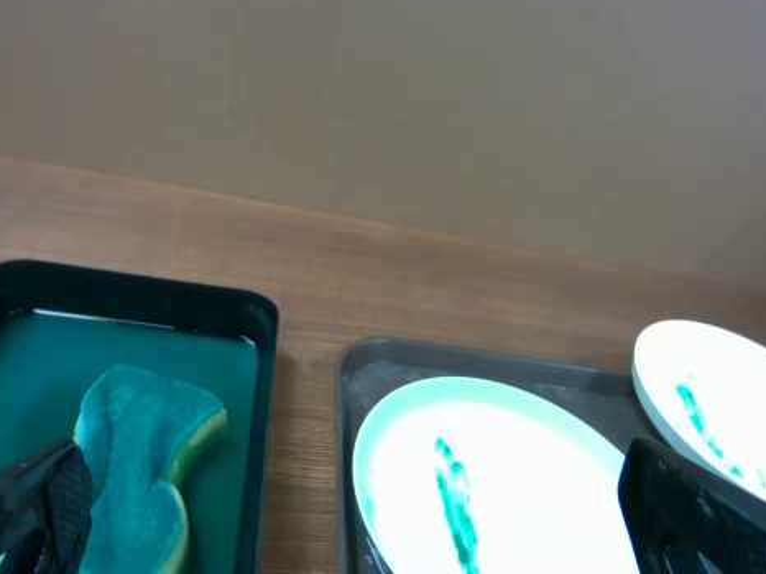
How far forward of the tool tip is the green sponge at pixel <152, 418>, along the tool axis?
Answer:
139 mm
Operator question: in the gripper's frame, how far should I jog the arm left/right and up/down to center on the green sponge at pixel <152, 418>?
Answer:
left: 103 mm, down: 109 mm
